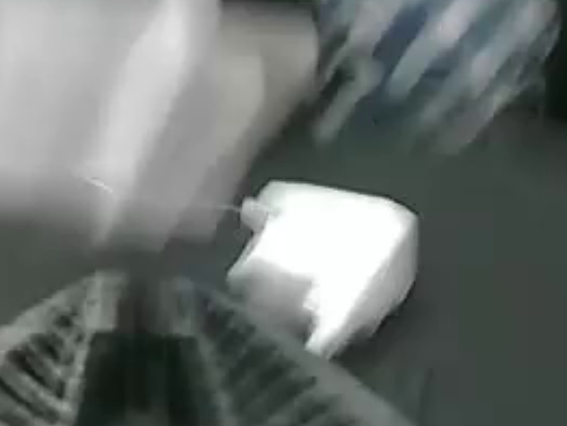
480 mm: is the spot at pixel x=477, y=409 farther than that from the camera?

No

Of the spot at pixel x=353, y=301 and the spot at pixel x=278, y=379, which has the smaller depth?

The spot at pixel x=278, y=379

Depth estimate for the spot at pixel x=394, y=273, please.

325 mm

Could you figure out which of the spot at pixel x=204, y=396 and the spot at pixel x=236, y=277 is farther away?

The spot at pixel x=236, y=277

The spot at pixel x=522, y=232 is how far from the camera?

362 mm

